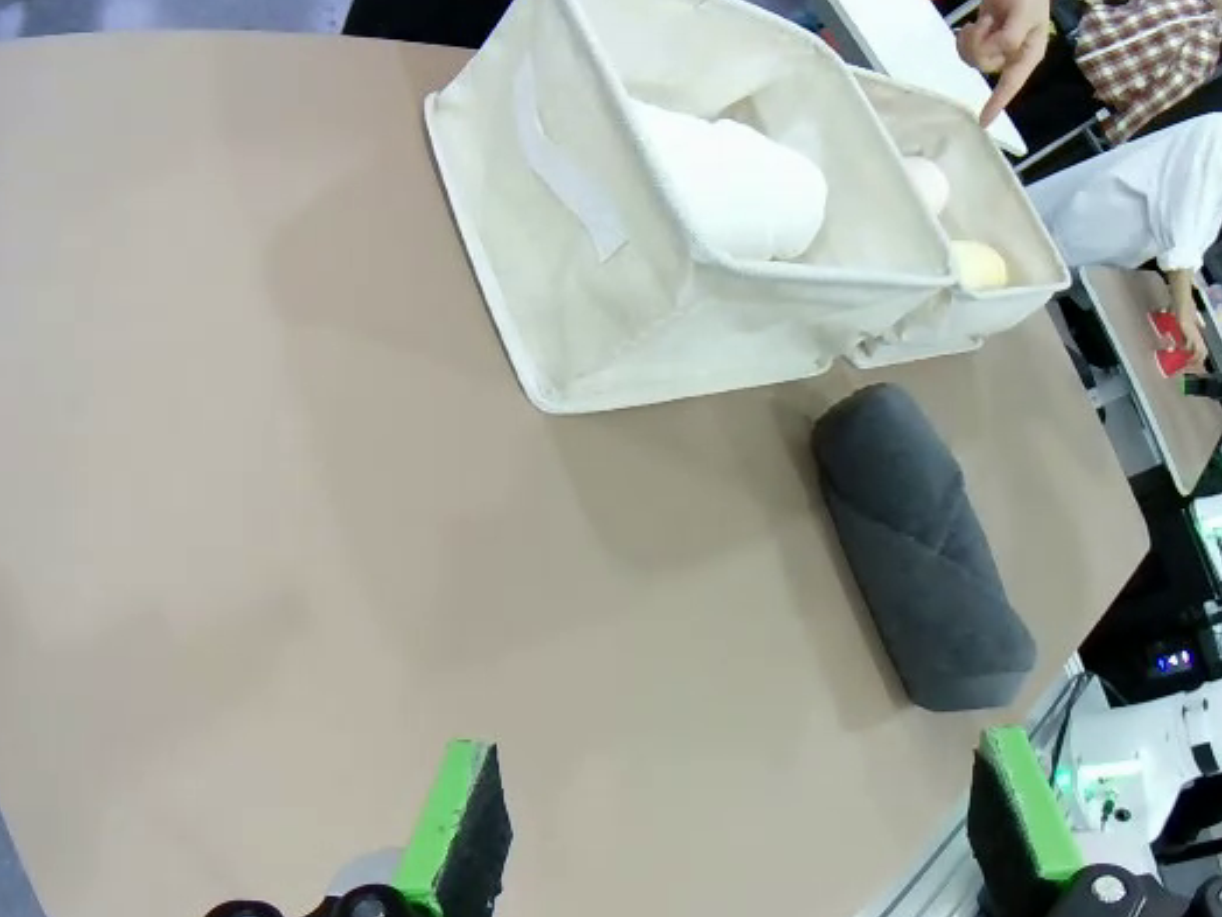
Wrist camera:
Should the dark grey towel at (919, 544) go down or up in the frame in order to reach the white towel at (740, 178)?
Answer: up
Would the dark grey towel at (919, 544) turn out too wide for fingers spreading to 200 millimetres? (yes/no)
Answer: no
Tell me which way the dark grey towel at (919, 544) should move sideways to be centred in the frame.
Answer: left
